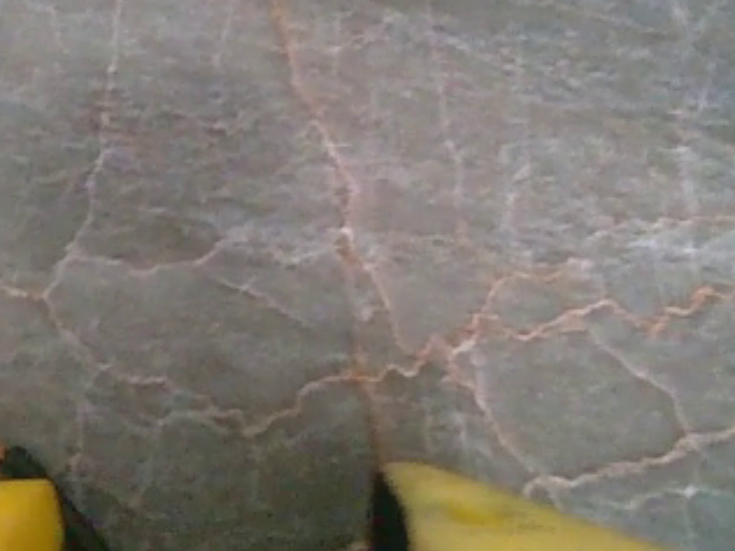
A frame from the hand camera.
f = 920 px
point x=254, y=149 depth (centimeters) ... 9.4
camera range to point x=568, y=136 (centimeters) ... 10.2
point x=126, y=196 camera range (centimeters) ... 9.1
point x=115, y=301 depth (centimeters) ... 9.2
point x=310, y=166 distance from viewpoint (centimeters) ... 9.5
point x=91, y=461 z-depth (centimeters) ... 9.3
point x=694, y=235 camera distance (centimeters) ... 10.7
